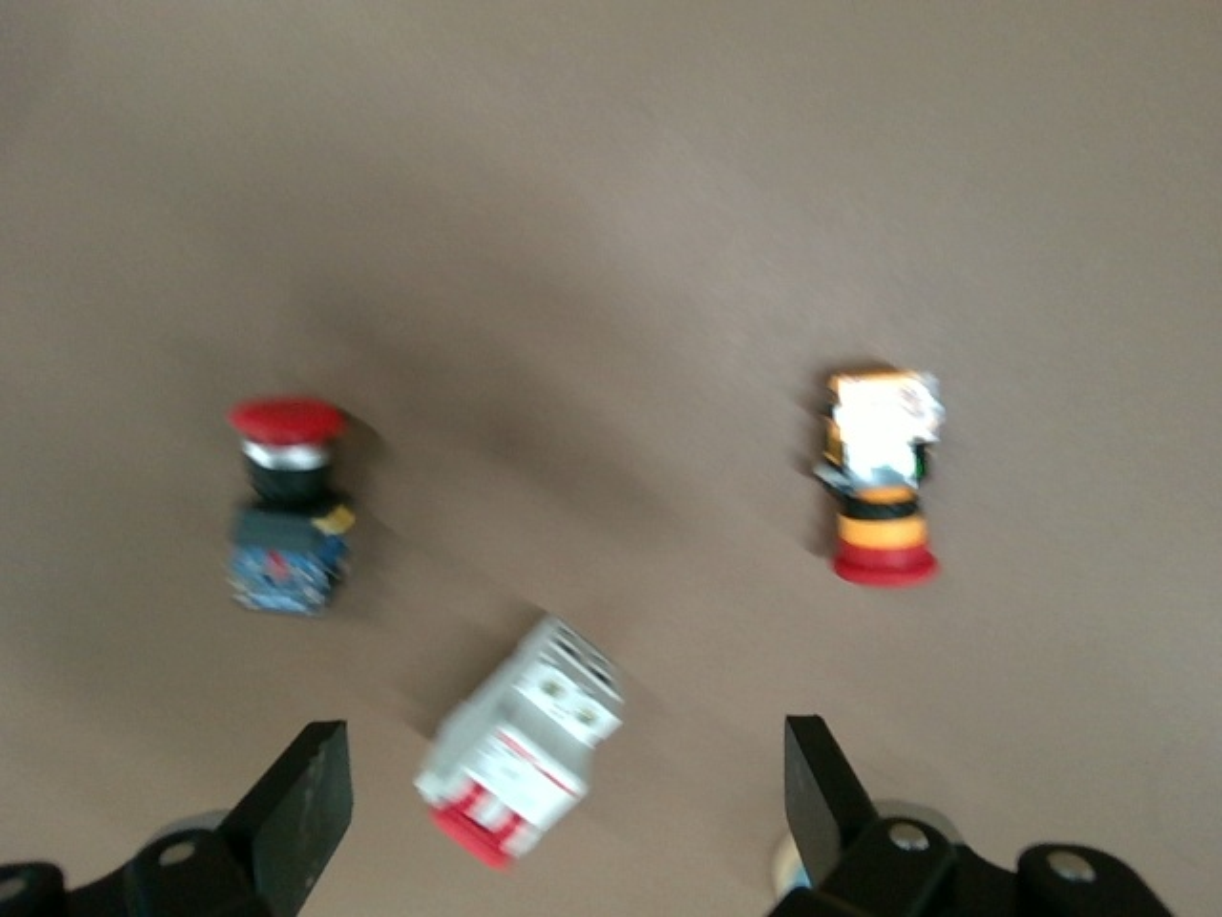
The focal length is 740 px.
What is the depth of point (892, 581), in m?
0.265
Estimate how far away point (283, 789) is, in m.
0.120
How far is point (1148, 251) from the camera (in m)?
0.268
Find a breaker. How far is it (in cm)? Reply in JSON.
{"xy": [506, 765], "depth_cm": 25.4}
